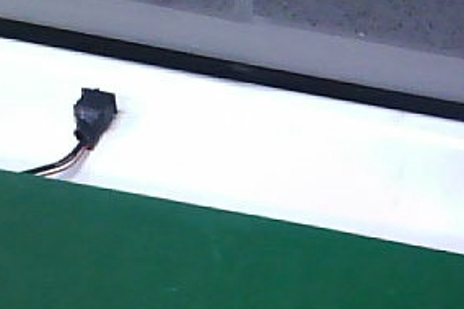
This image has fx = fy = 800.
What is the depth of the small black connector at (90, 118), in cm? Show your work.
Physical size ~ 3.6 cm
Endpoints: (79, 141), (104, 91)
Size in pixels = sqrt((104 - 79)**2 + (141 - 91)**2) = 56 px
Distance from the camera = focal length * physical size / size in pixels = 800 * 3.6 / 56 = 51.4 cm
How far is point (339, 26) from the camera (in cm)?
48.3
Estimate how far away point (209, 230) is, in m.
0.36
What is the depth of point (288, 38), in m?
0.51
